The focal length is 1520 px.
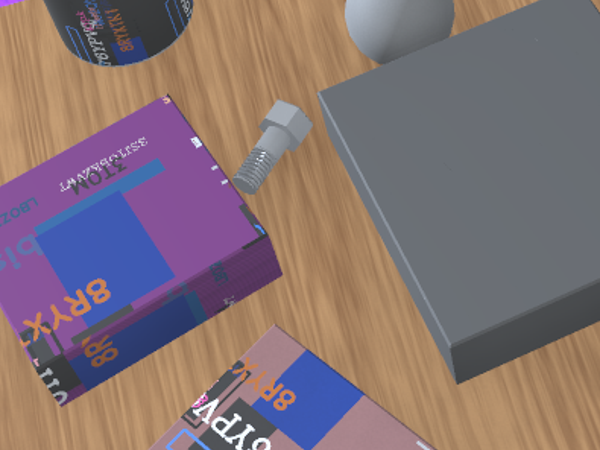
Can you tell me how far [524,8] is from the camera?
532mm

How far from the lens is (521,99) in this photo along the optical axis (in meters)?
0.510

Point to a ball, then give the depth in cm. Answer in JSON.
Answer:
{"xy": [398, 9], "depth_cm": 52.9}

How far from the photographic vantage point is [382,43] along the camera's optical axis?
0.536 metres

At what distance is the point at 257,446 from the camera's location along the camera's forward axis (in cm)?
45.6

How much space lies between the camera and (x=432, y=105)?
0.515m

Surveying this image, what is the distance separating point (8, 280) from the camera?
0.506 meters

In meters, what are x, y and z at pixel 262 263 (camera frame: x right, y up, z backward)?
(-0.013, -0.013, -0.508)

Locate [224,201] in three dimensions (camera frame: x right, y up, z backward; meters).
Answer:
(-0.025, 0.008, -0.508)

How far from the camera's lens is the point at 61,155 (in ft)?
1.740

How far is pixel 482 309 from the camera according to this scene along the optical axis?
46.9cm
